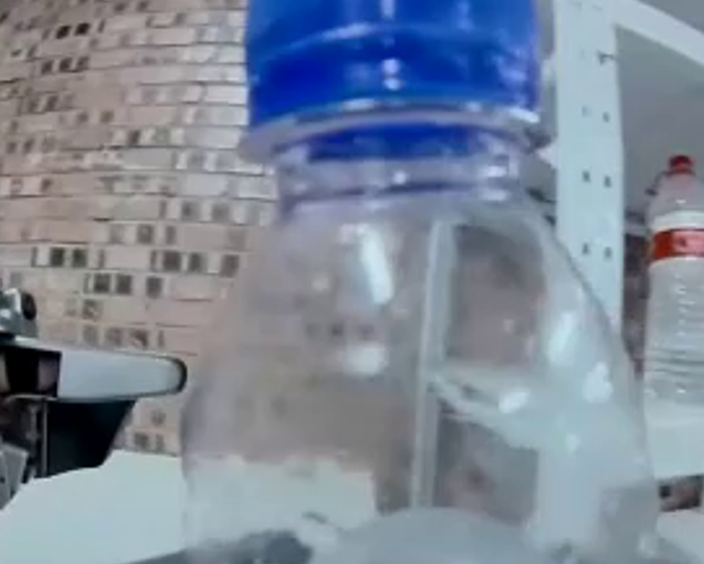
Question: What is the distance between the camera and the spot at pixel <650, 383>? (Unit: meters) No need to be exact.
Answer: 0.40 m or so.

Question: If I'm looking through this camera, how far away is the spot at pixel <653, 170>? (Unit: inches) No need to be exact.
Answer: Its depth is about 24 in.

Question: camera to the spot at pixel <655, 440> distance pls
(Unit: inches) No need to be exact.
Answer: Close to 10 in.

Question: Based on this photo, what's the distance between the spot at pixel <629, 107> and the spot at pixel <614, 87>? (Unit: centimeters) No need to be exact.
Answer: The distance is about 23 cm.

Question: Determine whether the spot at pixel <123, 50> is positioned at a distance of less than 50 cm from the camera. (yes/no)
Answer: no

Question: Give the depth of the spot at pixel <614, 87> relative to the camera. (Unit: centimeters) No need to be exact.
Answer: The depth is 29 cm.

